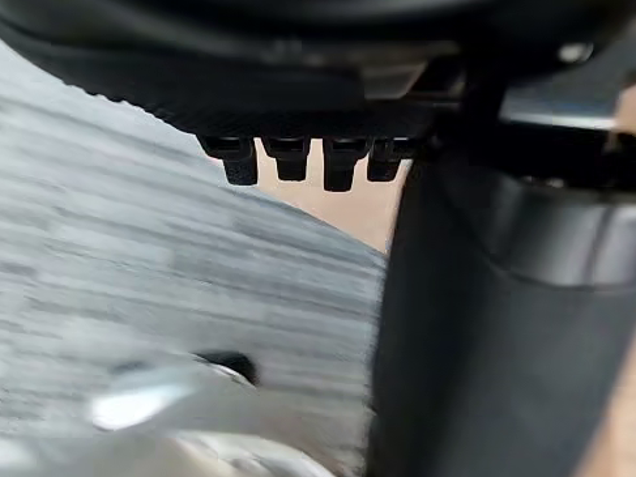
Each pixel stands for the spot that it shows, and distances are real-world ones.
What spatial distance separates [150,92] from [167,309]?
0.520 meters

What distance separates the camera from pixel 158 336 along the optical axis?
0.520 meters

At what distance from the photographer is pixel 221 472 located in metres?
0.100

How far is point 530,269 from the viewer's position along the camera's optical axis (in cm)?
4.4

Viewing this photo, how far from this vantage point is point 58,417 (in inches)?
18.35

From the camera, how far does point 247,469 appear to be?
99 millimetres

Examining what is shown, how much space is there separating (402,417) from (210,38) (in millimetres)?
58

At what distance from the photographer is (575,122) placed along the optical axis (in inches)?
1.86

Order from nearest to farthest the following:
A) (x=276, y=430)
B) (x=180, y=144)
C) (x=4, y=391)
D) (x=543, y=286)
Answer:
1. (x=543, y=286)
2. (x=276, y=430)
3. (x=4, y=391)
4. (x=180, y=144)

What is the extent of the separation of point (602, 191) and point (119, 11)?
0.179 ft

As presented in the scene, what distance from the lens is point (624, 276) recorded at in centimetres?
4.3

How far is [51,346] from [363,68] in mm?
568

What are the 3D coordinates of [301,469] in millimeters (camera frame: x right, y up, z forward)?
(-4, -57, 94)

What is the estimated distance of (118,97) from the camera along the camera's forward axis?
0.062 meters

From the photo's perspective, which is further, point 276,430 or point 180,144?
point 180,144

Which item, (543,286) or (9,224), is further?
(9,224)

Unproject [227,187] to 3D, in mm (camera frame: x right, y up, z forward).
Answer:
(-137, 77, 591)

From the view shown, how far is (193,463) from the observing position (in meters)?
0.103

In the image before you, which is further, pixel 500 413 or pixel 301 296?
pixel 301 296

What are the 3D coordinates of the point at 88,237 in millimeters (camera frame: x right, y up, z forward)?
(-304, 2, 517)

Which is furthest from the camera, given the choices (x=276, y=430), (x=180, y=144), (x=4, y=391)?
(x=180, y=144)

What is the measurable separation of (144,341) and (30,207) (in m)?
0.225

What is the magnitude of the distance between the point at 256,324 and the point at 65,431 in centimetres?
26.1
